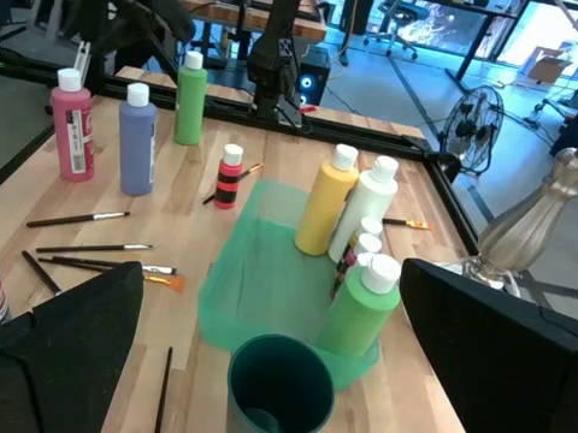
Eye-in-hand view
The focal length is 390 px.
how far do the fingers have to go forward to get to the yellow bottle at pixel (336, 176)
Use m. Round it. 0.36
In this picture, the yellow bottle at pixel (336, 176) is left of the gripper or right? right
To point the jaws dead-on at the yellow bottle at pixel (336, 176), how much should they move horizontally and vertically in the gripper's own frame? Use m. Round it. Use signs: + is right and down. 0.10, 0.07
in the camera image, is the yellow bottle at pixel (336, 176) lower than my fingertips no
